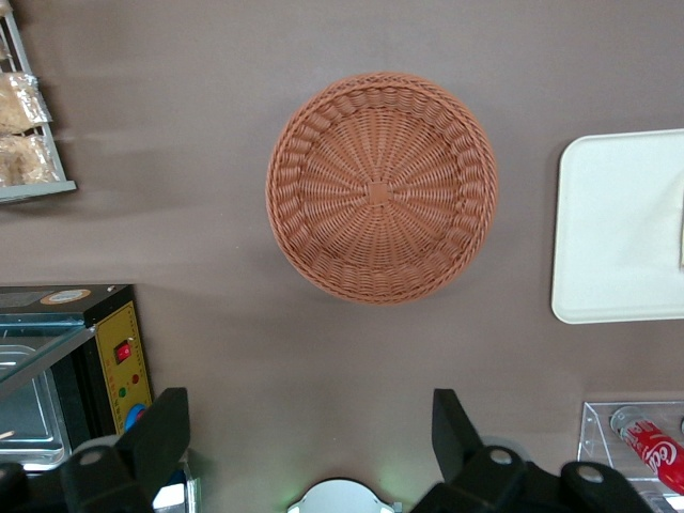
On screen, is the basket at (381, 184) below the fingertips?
No.
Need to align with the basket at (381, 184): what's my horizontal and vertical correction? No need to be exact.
Right by 3 in and up by 4 in.
